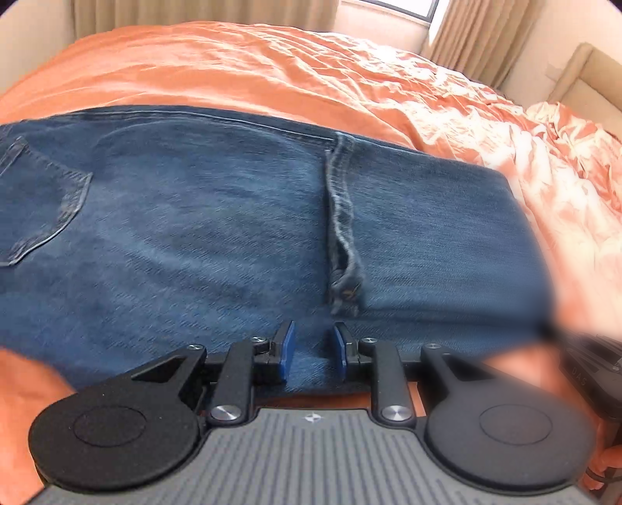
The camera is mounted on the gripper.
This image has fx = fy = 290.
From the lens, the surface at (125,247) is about 5.7 inches away.
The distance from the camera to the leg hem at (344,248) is 7.4 inches.
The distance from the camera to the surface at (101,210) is 6.1 inches.
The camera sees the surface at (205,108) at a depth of 9.8 inches.
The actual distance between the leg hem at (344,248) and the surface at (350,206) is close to 2.0 inches.
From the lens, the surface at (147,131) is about 8.5 inches away.
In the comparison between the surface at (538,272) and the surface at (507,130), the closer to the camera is the surface at (538,272).
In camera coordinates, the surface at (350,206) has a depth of 8.8 inches.
